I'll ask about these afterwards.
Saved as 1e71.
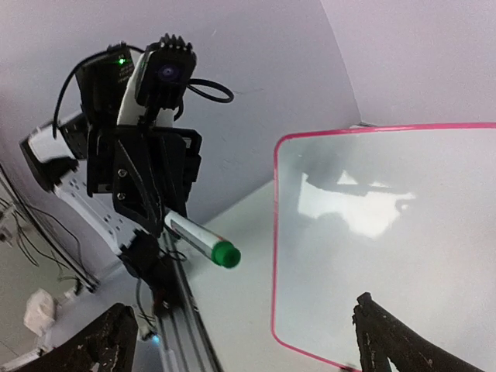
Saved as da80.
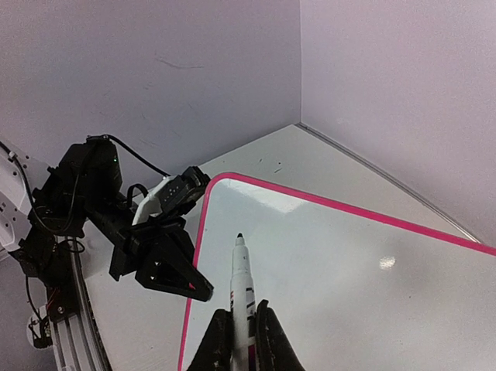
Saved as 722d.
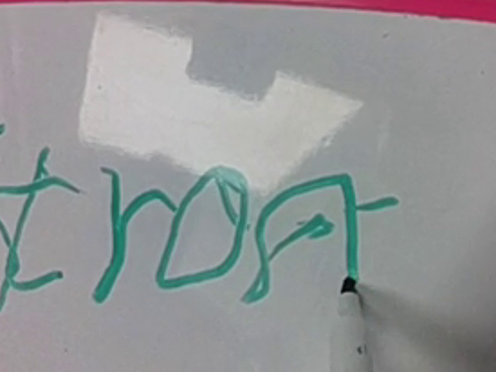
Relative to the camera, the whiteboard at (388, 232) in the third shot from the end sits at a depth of 24.3 cm.
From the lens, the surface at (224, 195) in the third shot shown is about 13.6 cm away.
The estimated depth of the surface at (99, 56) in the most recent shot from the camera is 13.8 cm.
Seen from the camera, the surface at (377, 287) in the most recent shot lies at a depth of 13.0 cm.
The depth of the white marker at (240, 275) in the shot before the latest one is 10.7 cm.
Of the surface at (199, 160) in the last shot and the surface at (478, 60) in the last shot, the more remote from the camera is the surface at (199, 160) in the last shot.
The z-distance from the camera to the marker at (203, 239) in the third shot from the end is 10.9 cm.
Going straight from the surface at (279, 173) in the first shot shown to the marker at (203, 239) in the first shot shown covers 23.5 cm.
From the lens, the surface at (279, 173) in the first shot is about 33.2 cm away.
